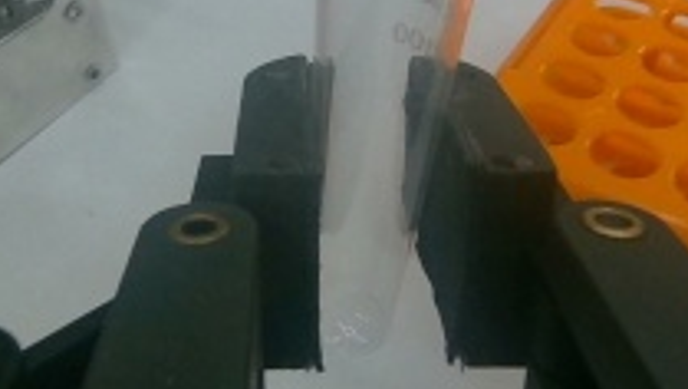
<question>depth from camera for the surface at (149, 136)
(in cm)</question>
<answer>27.4</answer>
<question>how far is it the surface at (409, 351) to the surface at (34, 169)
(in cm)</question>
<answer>15.4</answer>
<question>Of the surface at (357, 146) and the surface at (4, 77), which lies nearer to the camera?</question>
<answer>surface at (357, 146)</answer>
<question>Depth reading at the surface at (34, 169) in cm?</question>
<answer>26.4</answer>
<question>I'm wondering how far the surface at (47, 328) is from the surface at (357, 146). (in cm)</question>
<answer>18.4</answer>
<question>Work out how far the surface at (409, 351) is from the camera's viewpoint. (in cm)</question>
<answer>21.4</answer>
